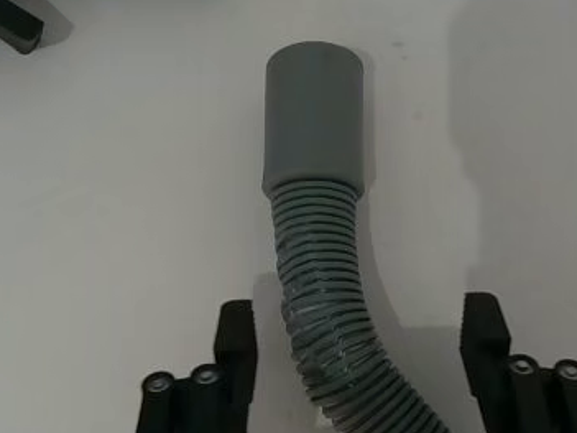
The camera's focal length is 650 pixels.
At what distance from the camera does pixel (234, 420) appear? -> 15.0 centimeters
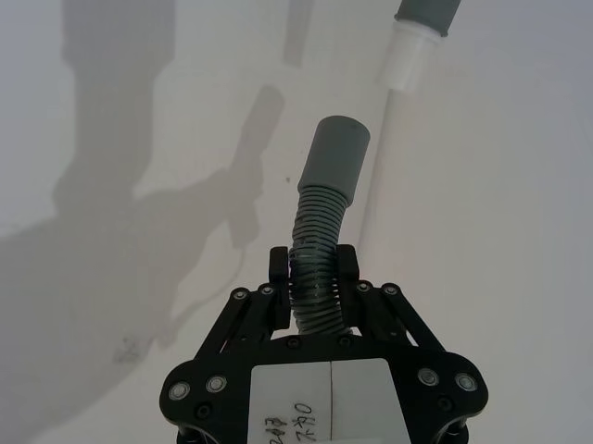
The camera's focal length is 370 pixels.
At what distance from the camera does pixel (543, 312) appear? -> 35.3 centimeters
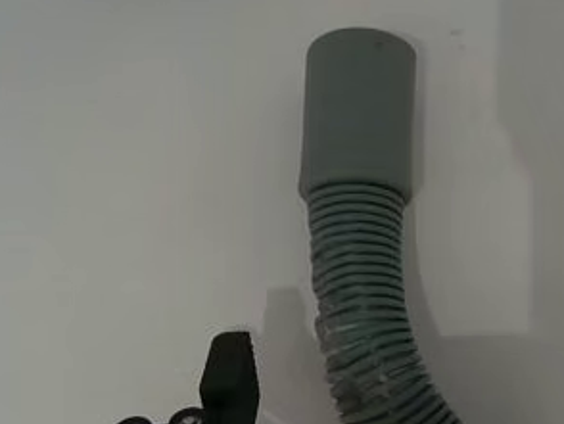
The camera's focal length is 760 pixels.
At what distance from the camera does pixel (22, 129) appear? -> 22.5 centimeters
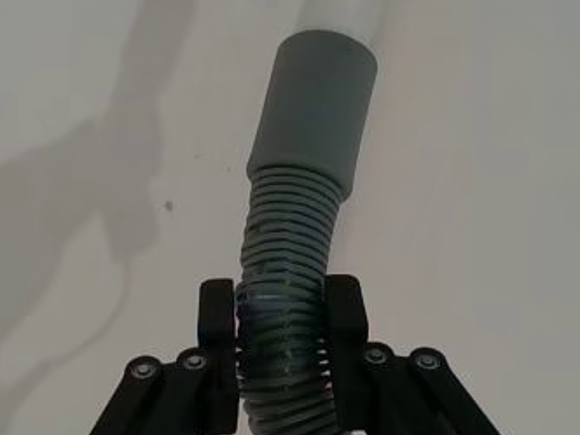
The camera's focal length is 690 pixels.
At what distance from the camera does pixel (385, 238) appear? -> 31.4 centimeters
